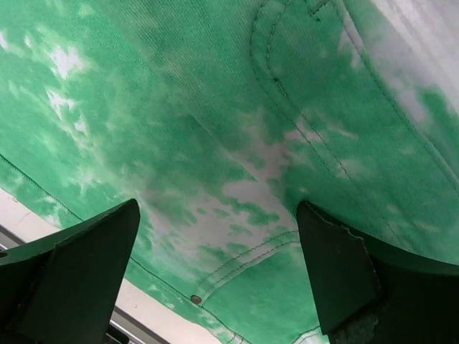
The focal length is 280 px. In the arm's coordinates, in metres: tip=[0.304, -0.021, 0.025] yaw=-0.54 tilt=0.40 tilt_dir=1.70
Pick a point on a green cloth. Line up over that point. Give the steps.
Green cloth: pixel (215, 129)
Spot straight below the gripper: (220, 201)
Gap right in the image ~ -0.002 m
Gap up in the image ~ 0.042 m
Image right, in the arm's axes = (cos(yaw), sin(yaw)) = (cos(-0.54), sin(-0.54)) = (0.858, -0.514)
Image up, in the arm's axes = (-sin(yaw), cos(yaw)) = (0.514, 0.858)
Move = gap right * image right + gap up * image up = -0.002 * (0.858, -0.514) + 0.042 * (0.514, 0.858) = (0.020, 0.037) m
Goal = tip + move = (0.304, -0.021) + (0.020, 0.037) = (0.324, 0.016) m
Length of the move = sqrt(0.020**2 + 0.037**2) = 0.042 m
Lined up to begin with (within 0.02 m)? 0.042 >= 0.02, so no
